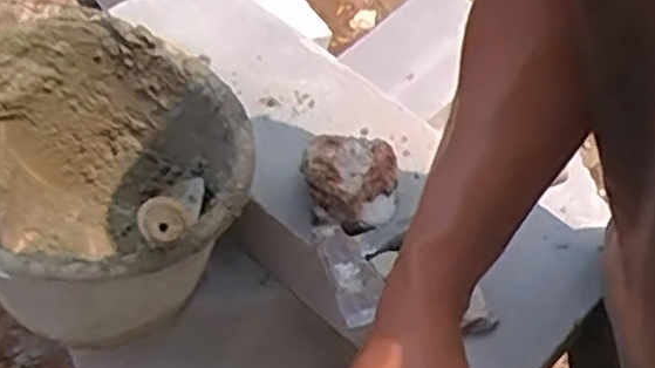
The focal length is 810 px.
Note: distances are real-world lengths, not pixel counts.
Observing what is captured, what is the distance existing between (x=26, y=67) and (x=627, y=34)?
1.882 feet

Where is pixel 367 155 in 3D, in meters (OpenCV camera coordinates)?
(0.036, -0.025, 0.703)

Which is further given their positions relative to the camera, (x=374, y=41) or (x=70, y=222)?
(x=374, y=41)

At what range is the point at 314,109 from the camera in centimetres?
83.4

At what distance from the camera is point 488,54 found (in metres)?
0.404

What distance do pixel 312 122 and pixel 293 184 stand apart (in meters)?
0.079

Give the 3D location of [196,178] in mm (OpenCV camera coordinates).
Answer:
(-118, -4, 749)

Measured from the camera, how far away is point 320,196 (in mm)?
703

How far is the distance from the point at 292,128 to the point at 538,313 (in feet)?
1.007

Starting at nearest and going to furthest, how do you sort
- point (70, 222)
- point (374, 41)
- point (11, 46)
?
point (11, 46), point (70, 222), point (374, 41)

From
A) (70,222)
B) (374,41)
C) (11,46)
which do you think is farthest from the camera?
(374,41)

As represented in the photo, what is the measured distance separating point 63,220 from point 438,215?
0.540 m

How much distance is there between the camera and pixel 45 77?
76.2 centimetres

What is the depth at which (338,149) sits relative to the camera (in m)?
0.708

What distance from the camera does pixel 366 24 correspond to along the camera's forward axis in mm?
1531

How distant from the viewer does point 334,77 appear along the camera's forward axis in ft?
2.798

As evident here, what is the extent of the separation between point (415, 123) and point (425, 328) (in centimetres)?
46.3

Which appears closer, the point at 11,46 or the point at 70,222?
the point at 11,46

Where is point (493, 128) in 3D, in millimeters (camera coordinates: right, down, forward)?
(80, -27, 385)

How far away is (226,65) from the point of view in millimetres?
854

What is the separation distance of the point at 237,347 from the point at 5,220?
26.2cm

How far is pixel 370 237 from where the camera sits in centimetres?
69.9
